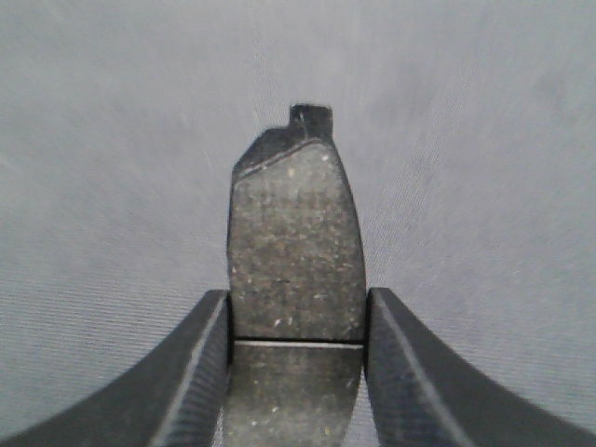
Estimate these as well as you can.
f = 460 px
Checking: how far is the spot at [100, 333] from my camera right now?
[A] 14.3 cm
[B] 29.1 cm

B

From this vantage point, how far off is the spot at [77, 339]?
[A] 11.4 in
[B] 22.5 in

A

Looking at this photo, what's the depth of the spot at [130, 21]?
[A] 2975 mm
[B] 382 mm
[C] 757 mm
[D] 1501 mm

B

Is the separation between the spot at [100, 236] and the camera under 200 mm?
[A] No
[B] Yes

A

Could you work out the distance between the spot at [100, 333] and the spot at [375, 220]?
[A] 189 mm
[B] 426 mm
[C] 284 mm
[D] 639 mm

A

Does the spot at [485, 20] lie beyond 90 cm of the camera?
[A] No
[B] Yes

A

